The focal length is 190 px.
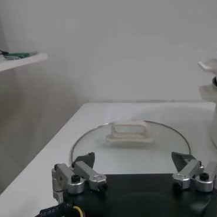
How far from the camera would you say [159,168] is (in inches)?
15.53

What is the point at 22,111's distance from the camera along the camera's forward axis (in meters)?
0.920

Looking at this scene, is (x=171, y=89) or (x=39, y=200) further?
(x=171, y=89)

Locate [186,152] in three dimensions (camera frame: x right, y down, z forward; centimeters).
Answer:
(17.9, 10.1, 43.1)

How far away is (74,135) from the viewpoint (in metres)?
0.558

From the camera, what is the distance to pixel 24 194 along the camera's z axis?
36.8 cm

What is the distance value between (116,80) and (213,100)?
0.425 meters

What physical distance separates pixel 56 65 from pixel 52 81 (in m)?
0.072

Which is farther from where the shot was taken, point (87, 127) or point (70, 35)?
point (70, 35)

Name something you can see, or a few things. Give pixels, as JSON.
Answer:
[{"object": "glass cover", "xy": [131, 138]}]

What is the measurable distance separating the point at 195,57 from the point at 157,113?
244 millimetres

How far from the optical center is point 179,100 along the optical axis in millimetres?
732

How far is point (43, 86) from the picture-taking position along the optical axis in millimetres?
844

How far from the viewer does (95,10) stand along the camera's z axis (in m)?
0.685

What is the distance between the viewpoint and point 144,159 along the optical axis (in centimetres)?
42.4

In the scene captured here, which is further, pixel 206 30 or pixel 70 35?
pixel 70 35

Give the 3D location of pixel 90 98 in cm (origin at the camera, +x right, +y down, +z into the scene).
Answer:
(-7.3, -4.0, 81.7)

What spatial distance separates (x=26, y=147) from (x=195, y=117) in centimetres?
81.1
